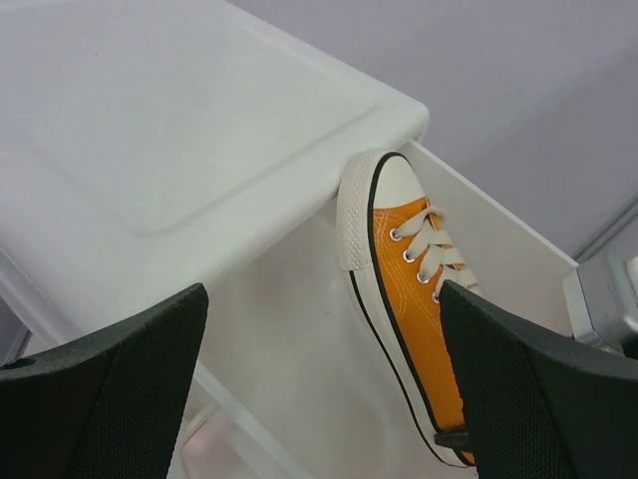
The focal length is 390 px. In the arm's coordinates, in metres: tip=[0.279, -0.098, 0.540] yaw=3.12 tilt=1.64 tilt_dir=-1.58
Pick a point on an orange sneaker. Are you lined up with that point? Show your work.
Orange sneaker: pixel (397, 256)
Going straight down, the gripper lands at: (298, 356)
Offset right in the picture ≈ 0.065 m
Offset up in the picture ≈ 0.083 m
Picture right, in the arm's axes = (cos(yaw), sin(yaw)) = (cos(3.12), sin(3.12)) = (-1.000, 0.022)
Picture up, in the arm's axes = (-sin(yaw), cos(yaw)) = (-0.022, -1.000)
Move = offset right × picture right + offset up × picture up = 0.065 × (-1.000, 0.022) + 0.083 × (-0.022, -1.000) = (-0.067, -0.082) m
New position = tip + move = (0.279, -0.098) + (-0.067, -0.082) = (0.212, -0.180) m
Length of the move = √((-0.067)² + (-0.082)²) = 0.106 m
Lined up (within 0.02 m)? 0.106 ≥ 0.02, so no
